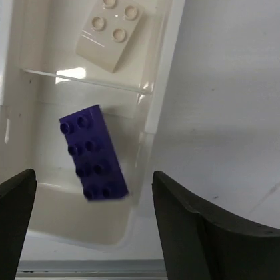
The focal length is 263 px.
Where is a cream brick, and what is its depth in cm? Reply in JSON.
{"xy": [110, 30], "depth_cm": 18.6}
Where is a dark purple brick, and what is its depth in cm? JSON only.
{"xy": [92, 161], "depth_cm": 16.6}
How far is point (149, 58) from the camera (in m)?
0.198
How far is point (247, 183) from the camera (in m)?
0.218
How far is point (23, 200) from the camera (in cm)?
13.0
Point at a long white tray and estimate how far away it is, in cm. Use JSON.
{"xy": [11, 128], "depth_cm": 17.9}
